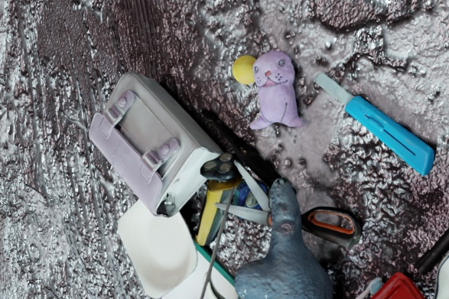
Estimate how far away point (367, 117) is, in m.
0.879
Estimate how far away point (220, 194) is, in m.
1.052
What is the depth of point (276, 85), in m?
0.950
